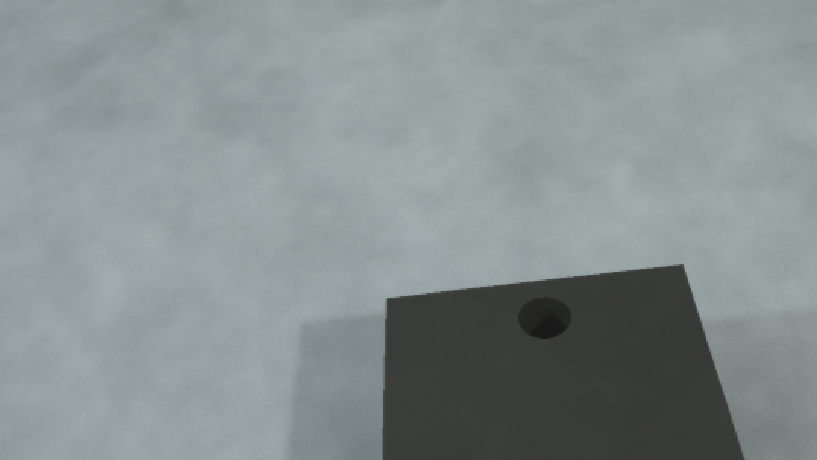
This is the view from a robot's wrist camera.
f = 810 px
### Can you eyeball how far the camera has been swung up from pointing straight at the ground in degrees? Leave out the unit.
46

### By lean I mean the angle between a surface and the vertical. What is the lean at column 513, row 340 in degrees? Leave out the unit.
90

